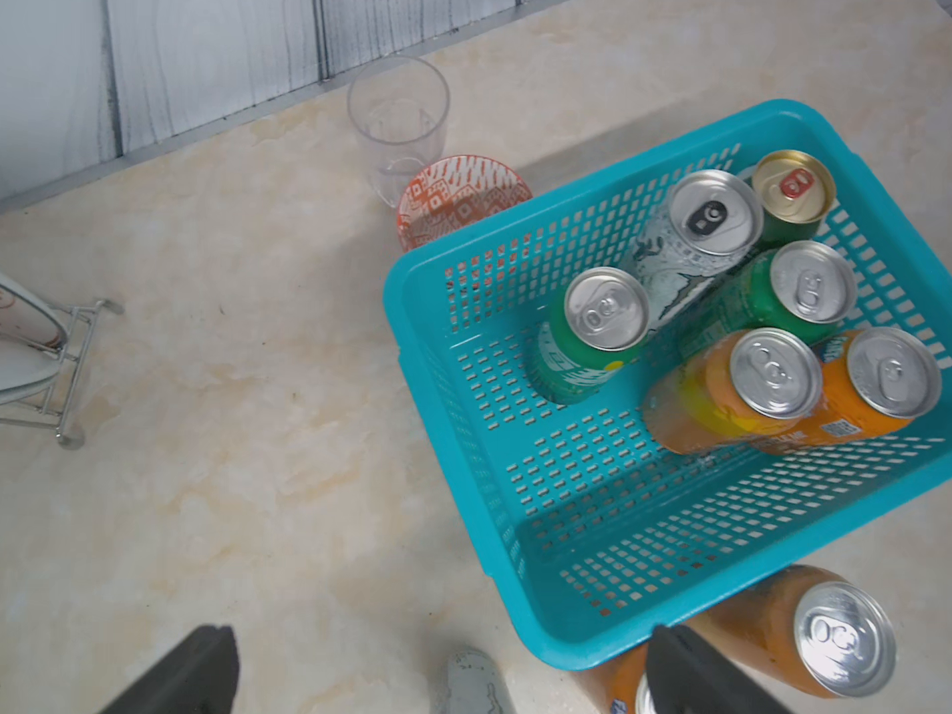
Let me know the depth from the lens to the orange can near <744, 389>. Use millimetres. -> around 264 millimeters
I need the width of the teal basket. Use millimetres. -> around 349 millimeters
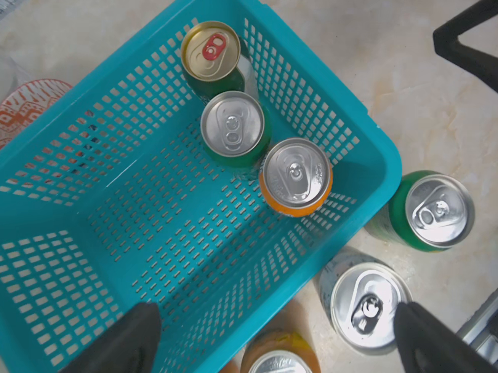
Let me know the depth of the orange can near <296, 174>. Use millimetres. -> around 205 millimeters
